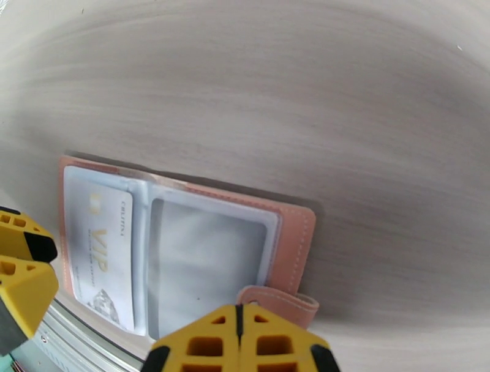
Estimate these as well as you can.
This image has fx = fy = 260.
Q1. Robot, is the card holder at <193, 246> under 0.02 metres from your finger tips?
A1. No.

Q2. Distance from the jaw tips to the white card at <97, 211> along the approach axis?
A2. Roughly 0.050 metres.

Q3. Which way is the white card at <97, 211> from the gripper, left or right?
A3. Left.

